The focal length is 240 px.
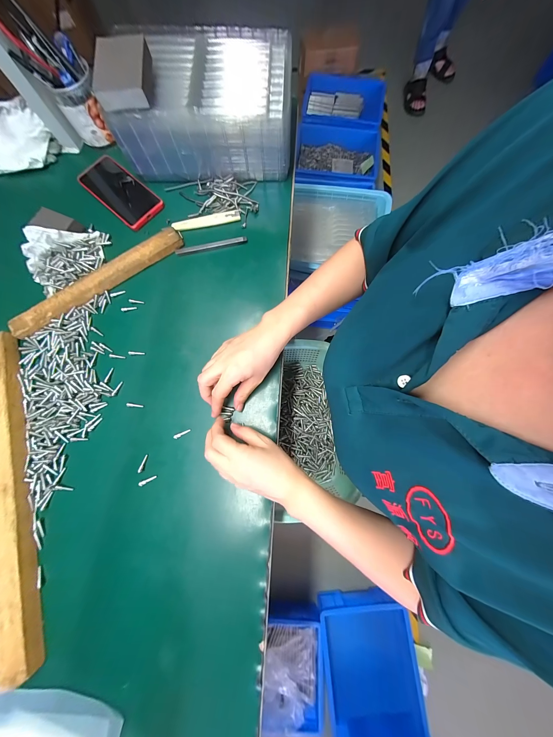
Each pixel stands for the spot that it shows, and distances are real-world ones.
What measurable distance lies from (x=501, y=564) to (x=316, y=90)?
1960mm

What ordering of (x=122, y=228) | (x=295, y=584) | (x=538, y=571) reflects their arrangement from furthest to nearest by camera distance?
(x=295, y=584)
(x=122, y=228)
(x=538, y=571)

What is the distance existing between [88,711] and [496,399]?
0.537 m

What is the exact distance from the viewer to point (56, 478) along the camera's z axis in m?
0.336

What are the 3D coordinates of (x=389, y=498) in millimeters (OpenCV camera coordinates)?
(99, 114, 207)

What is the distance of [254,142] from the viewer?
37.3cm

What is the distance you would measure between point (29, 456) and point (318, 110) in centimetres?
179.0

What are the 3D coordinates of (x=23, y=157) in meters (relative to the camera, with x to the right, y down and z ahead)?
(-0.461, -0.386, 0.432)

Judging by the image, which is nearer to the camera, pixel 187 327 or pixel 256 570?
pixel 256 570

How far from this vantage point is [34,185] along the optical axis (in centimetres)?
45.8

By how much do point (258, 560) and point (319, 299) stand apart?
35.9 cm

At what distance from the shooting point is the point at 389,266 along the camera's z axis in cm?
25.1

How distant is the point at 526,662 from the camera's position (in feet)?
0.545

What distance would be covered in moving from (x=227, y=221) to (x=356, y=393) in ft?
1.244

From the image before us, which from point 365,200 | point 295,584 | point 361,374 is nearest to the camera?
point 361,374

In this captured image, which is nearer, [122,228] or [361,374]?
[361,374]

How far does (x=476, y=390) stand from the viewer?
0.161 m

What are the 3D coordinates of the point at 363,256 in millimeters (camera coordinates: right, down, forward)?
(117, -150, 318)

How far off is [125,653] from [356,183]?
153.8cm

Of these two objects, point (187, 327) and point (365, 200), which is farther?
point (365, 200)

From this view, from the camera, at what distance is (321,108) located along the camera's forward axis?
122.3 centimetres

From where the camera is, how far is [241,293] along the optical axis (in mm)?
395

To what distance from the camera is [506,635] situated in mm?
176
